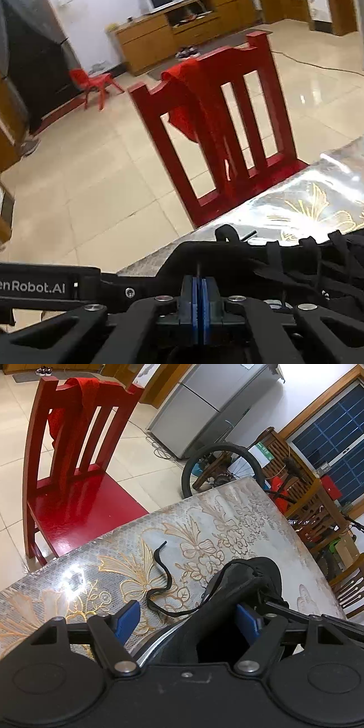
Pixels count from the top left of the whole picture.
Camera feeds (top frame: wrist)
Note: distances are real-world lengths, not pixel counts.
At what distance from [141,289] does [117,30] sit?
3597mm

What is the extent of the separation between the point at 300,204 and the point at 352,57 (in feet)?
8.077

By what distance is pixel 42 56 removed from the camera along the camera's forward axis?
3.223 m

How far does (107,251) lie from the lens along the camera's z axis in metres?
1.509

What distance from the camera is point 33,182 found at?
244.5 centimetres

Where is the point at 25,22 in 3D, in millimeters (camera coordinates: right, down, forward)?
(-1743, -1778, 2988)

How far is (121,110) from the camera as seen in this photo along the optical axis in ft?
9.385

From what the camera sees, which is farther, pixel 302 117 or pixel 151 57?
pixel 151 57

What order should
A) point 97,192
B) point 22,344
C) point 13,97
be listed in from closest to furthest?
point 22,344 → point 97,192 → point 13,97

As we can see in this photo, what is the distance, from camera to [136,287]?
155 mm

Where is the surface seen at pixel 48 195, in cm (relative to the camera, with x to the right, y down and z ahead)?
(-95.6, 8.3, 218.1)

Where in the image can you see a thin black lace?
(349, 254)

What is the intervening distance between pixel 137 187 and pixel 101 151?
700 millimetres

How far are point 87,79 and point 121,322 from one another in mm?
3555

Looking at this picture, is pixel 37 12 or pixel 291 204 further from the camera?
pixel 37 12

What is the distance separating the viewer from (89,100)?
11.471ft

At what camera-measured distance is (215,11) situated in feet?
11.280

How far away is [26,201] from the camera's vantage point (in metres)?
2.249
